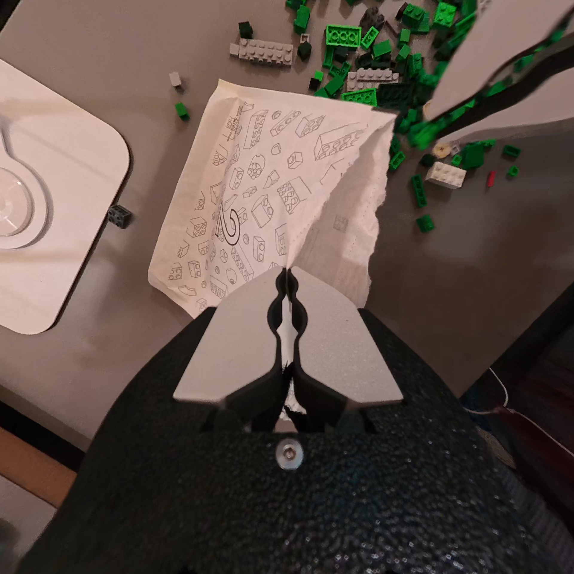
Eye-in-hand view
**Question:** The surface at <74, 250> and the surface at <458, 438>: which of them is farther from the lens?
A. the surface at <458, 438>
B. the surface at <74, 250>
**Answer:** B

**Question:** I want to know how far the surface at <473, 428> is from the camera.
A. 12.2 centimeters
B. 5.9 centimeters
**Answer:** B

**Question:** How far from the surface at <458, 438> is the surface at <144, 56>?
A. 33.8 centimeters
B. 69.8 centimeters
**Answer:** A

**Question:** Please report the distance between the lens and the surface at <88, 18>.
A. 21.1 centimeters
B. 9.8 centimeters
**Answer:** A

